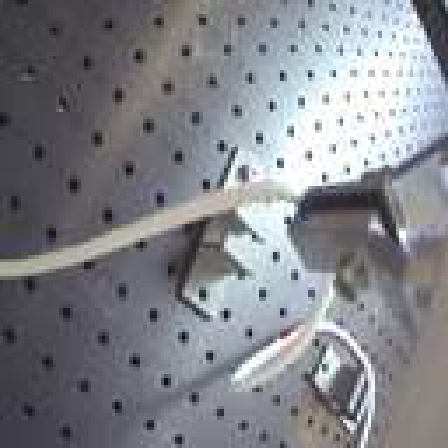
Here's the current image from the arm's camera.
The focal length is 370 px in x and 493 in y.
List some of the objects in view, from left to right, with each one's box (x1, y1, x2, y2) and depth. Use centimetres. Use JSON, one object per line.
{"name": "metal bracket", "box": [182, 150, 266, 318], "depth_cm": 22.0}
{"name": "metal bracket", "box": [312, 346, 368, 434], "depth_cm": 31.6}
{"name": "white cable", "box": [315, 322, 374, 448], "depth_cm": 33.2}

